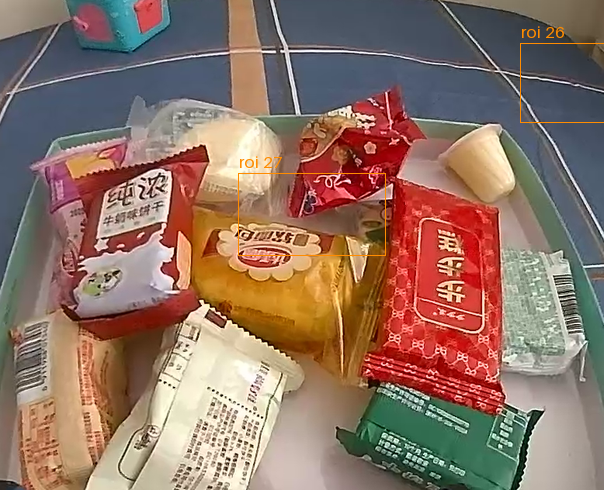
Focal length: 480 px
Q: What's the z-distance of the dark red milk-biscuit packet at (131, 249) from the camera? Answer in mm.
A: 170
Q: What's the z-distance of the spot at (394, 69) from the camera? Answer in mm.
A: 382
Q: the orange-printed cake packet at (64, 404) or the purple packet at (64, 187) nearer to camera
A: orange-printed cake packet
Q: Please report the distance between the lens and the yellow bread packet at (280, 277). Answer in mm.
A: 186
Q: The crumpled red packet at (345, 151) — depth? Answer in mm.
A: 241
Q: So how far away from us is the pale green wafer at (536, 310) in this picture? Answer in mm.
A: 206
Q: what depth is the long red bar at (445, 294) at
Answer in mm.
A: 197
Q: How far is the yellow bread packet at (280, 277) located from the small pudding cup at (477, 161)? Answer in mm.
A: 158
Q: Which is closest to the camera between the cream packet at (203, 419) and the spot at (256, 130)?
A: cream packet at (203, 419)
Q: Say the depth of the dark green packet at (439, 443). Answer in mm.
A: 166
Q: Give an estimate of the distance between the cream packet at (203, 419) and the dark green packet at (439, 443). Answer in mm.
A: 90
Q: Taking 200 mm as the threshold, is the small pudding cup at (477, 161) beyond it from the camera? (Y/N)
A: Y
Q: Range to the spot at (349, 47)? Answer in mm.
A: 402
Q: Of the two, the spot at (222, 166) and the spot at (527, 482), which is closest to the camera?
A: spot at (527, 482)
